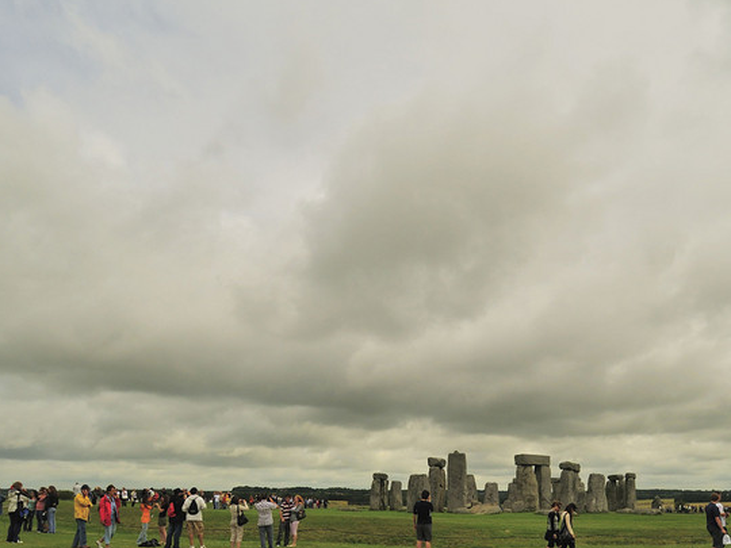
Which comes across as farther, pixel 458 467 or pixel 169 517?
pixel 458 467

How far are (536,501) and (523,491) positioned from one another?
1.23 meters

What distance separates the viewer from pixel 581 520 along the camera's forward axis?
144ft

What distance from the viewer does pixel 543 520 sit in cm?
4286

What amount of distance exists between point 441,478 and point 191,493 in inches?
1363

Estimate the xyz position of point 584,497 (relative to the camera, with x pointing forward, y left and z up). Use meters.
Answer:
(53.81, -17.48, -17.90)

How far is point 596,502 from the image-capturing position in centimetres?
5403

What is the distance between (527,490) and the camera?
51679mm

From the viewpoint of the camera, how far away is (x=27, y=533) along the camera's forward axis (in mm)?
27229

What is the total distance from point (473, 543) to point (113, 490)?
12917mm

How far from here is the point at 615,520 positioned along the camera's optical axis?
4457cm

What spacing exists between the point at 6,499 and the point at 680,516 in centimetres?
4798

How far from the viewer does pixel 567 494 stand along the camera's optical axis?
53.0 metres

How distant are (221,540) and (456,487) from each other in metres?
28.6

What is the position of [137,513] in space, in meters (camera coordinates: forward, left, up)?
(47.89, 14.51, -15.68)

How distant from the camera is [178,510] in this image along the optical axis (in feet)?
71.9

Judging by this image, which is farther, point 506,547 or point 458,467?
point 458,467

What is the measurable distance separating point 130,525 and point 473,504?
26165 millimetres

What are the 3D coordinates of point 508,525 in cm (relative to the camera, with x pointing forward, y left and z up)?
(3703, -779, -1369)

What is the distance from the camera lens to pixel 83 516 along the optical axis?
2092 centimetres
